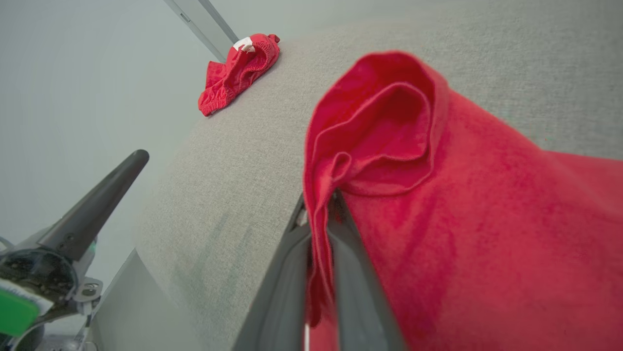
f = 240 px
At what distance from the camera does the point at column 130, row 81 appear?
82.6 cm
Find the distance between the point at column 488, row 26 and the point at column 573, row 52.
8.3 cm
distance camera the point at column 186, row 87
96.0 cm
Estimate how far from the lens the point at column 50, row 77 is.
68.3 cm
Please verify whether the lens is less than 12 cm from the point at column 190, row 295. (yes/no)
no
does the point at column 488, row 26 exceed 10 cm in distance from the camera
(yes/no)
yes
